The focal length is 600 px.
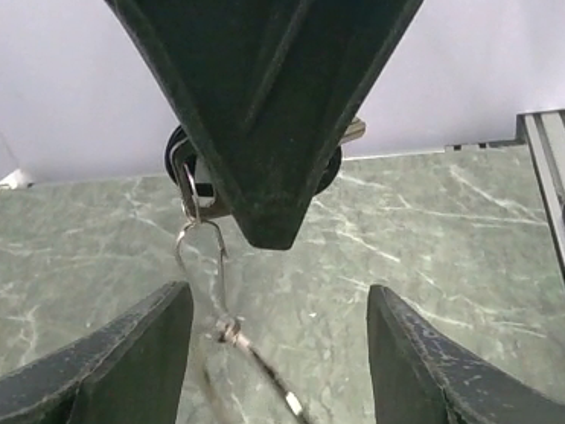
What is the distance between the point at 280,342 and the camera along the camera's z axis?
1.644ft

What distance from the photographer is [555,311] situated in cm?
46.3

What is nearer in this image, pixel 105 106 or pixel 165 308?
pixel 165 308

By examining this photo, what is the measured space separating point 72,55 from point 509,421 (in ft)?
2.626

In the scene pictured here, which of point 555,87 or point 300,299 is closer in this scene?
point 300,299

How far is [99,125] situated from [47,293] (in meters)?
0.291

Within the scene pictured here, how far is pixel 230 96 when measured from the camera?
131 millimetres

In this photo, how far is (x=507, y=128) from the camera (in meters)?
0.723

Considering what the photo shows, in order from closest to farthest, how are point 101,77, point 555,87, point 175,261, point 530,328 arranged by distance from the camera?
point 530,328, point 175,261, point 555,87, point 101,77

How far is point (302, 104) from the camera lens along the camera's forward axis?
0.136 m

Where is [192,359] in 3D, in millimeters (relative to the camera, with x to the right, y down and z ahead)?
(-76, 125, 508)

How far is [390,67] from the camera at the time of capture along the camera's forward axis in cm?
70.6

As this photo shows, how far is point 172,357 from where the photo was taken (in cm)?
12.9

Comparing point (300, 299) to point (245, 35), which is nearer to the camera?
point (245, 35)

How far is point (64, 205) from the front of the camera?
780 millimetres

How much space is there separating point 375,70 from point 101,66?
71.3cm

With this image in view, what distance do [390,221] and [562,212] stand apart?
16.3 cm

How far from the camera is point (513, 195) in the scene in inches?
23.46

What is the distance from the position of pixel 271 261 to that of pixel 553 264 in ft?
0.853

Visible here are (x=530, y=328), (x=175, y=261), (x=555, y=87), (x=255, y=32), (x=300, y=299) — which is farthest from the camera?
(x=555, y=87)

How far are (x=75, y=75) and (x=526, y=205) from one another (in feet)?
1.910

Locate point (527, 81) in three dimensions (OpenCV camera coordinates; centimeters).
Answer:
(28.4, -15.1, 68.4)

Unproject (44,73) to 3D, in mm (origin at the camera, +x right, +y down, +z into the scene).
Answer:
(-315, -183, 804)
